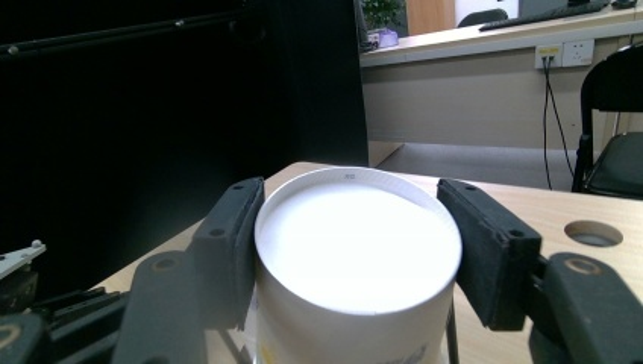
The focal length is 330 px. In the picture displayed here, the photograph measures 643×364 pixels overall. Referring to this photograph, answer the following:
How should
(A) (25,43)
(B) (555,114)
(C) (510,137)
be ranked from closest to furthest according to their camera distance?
(A) (25,43) → (B) (555,114) → (C) (510,137)

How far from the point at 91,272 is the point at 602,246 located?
1.265 meters

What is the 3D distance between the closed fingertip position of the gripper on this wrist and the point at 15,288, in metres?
0.292

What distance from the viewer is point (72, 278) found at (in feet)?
3.309

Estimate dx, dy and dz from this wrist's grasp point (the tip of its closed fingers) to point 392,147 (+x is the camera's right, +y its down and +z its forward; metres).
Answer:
(0.412, -0.212, 1.817)

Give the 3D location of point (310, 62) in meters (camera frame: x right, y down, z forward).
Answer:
(-0.042, -0.505, 1.386)

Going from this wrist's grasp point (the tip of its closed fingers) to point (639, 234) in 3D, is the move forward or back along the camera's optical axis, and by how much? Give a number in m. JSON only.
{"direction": "forward", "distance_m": 0.234}

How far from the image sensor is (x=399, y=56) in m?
1.581

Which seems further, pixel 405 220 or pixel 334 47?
pixel 334 47

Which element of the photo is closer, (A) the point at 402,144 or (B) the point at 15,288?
(B) the point at 15,288

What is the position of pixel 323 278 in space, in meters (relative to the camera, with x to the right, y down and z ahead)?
(0.001, 0.021, 0.074)

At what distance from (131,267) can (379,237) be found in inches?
21.37

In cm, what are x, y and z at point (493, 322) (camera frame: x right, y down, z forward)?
(4.0, 3.2, 7.5)

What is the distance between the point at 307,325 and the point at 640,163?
114.0cm

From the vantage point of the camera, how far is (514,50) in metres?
1.277

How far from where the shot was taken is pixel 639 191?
0.754 meters

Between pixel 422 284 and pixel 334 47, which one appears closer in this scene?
pixel 422 284

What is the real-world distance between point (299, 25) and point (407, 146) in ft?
3.044

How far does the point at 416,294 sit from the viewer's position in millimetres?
70

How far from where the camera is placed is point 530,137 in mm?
1384

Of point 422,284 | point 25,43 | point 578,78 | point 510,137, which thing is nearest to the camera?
point 422,284

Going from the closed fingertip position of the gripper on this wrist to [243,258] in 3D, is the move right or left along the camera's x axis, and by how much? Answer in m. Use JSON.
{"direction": "left", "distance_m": 0.027}

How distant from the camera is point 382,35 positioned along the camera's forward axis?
1792mm

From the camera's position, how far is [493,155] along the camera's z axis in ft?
4.981

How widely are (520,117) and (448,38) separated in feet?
1.589

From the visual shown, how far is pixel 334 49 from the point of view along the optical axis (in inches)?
53.24

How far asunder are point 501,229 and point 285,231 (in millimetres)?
51
